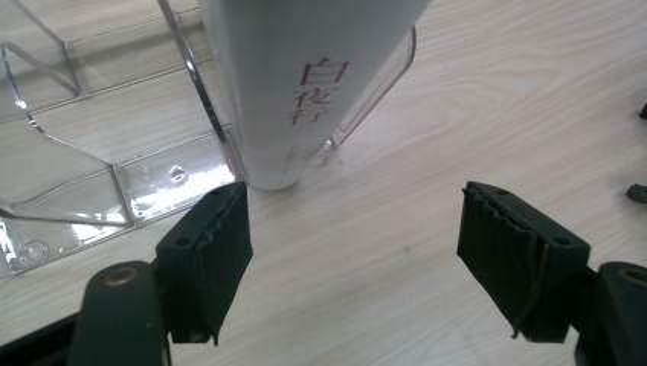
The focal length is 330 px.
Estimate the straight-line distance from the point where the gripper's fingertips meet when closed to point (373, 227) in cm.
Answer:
14.8

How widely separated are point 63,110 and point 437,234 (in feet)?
0.94

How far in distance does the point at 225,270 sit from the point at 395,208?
0.20 meters

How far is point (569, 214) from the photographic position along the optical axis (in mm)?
289

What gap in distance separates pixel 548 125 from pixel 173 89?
318 millimetres

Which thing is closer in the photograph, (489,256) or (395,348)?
(489,256)

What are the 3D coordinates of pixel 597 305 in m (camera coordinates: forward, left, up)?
(0.061, -0.051, -0.023)

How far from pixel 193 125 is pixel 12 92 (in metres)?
0.12

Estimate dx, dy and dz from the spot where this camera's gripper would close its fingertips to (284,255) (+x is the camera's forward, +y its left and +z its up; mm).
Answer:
(129, 38, -45)

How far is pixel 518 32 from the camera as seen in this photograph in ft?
1.00

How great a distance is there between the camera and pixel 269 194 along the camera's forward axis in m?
0.25

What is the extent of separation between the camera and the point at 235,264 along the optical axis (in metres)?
0.09

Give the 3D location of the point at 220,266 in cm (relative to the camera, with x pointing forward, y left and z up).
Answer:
(7.9, 2.5, -2.0)

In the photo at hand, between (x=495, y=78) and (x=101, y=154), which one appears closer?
(x=101, y=154)

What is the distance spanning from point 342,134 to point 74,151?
0.616 feet

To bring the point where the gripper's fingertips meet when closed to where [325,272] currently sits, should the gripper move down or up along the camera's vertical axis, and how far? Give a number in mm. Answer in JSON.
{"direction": "down", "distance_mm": 58}

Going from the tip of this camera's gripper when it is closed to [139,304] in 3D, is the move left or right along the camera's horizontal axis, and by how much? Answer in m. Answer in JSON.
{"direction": "left", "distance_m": 0.041}

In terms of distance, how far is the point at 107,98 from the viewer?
230 millimetres

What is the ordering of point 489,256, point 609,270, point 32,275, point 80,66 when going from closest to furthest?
point 609,270 < point 489,256 < point 32,275 < point 80,66

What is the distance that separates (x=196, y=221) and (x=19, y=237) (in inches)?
8.34

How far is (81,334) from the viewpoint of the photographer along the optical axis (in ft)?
0.16

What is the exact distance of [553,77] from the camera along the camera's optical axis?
0.30 meters

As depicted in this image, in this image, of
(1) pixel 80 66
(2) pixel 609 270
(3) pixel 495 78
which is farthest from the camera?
(3) pixel 495 78

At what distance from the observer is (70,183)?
0.717 feet

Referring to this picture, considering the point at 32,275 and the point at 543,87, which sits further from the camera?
the point at 543,87

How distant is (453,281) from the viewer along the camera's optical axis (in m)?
0.26

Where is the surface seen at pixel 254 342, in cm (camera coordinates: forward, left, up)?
(23.0, 4.9, -11.1)
